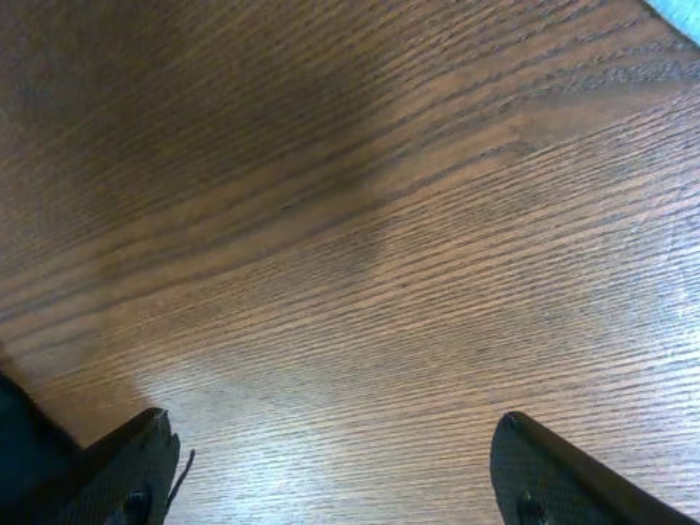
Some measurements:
proximity winner the spot at (333, 40) vs the spot at (136, 72) = spot at (333, 40)
the spot at (108, 121) camera range (cm) = 16
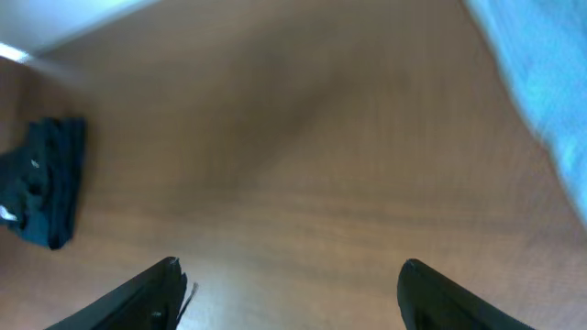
proximity winner the spot at (416, 104) vs the spot at (294, 140) = spot at (416, 104)
the spot at (35, 26) camera range (cm) = 71
